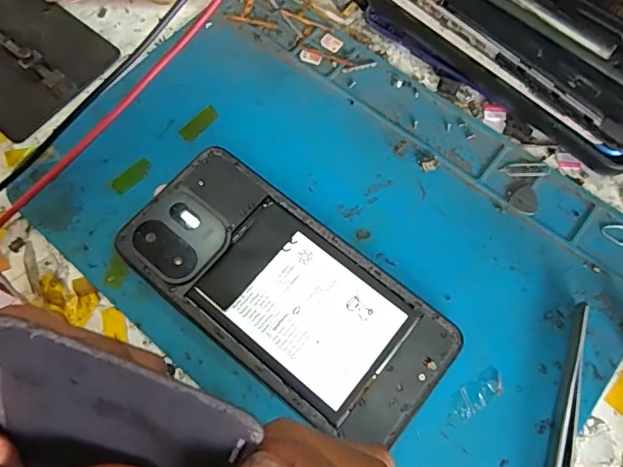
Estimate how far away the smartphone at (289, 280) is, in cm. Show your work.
Edges: (152, 199), (422, 404)
Physical size across the line of sight ≈ 16.3 cm
Size in the image = √((422 - 152)² + (404 - 199)²) = 339 px
Focal length ≈ 480 px
Depth = focal length · physical size / size in the image = 480 · 16.3 / 339 = 23.1 cm
